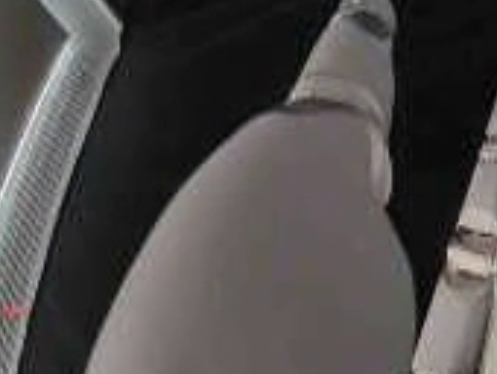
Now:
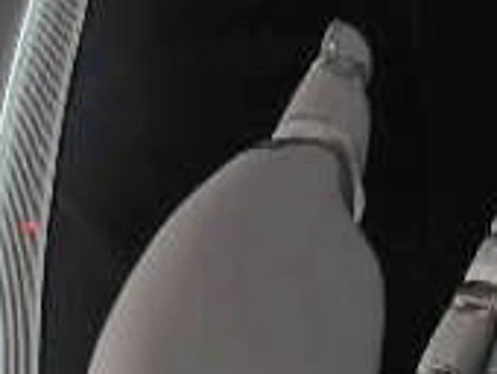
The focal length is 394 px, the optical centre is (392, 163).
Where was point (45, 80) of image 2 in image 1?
[45, 175]
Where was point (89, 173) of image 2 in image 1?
[78, 277]
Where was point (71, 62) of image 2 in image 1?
[72, 165]
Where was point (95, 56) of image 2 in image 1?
[96, 165]
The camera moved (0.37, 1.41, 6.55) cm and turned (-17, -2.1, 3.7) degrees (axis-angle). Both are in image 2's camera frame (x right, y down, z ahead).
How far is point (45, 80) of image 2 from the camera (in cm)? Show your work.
In image 1: (45, 175)
Lens distortion: too large to triangulate
Depth ≈ 113.3 cm
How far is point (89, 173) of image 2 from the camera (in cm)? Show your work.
In image 1: (78, 277)
Lens distortion: too large to triangulate
Depth ≈ 105.6 cm
